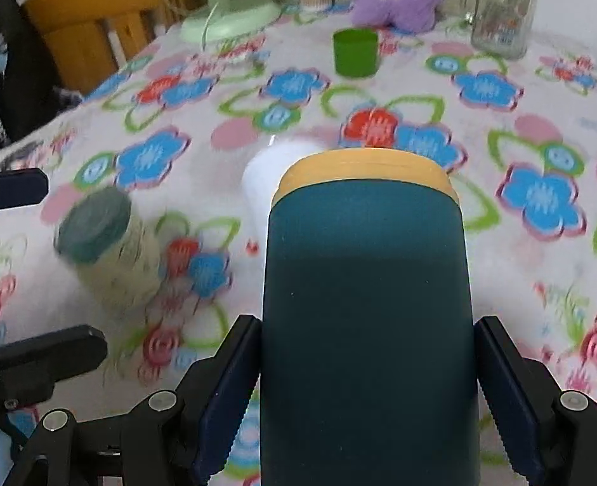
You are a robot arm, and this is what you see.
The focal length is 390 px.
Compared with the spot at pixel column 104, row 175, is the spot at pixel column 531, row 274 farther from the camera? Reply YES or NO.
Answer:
NO
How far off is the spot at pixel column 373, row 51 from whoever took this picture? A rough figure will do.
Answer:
390 mm
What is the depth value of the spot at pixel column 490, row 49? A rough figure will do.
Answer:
419 mm
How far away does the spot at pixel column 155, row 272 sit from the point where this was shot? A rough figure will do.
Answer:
259 mm
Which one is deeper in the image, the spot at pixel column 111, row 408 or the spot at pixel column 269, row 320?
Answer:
The spot at pixel column 111, row 408
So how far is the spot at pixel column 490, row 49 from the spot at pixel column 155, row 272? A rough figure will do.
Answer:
467 mm
